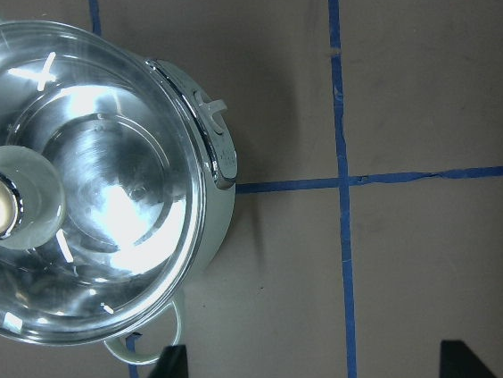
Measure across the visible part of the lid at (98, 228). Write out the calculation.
Physical size ≈ 22.3 cm
Edge pixels: (98, 37), (98, 339)
Size in the image = 339 - 37 = 302 px
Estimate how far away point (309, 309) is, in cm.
44.9
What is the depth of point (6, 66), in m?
0.314
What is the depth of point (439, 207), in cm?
42.8
